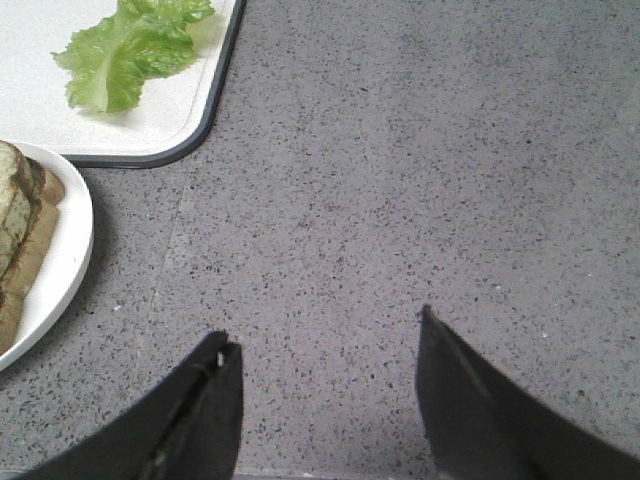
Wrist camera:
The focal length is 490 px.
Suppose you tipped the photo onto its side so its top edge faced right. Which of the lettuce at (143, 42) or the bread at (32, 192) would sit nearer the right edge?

The lettuce.

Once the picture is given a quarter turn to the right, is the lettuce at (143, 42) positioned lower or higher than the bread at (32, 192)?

Lower.

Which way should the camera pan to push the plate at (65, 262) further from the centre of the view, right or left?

Right.

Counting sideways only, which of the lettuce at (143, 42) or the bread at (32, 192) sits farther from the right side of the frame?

The bread.

